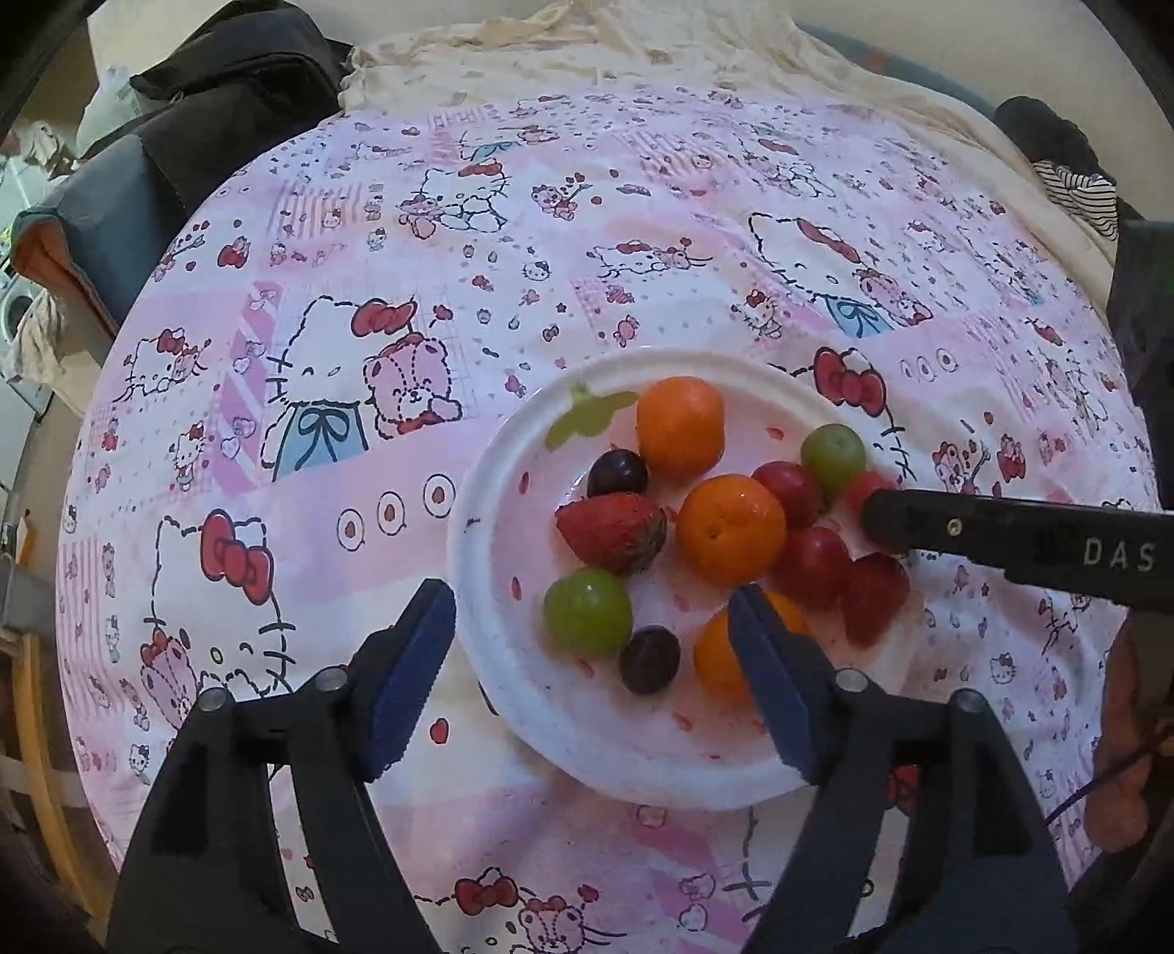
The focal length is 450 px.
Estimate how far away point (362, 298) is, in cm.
24.2
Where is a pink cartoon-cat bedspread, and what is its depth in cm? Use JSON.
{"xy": [307, 376], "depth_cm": 20.9}
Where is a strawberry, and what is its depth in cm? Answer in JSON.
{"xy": [613, 531], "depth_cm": 16.3}
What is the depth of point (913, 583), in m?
0.15
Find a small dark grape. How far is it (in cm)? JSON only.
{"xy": [650, 660], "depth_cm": 14.9}
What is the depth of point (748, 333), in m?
0.23
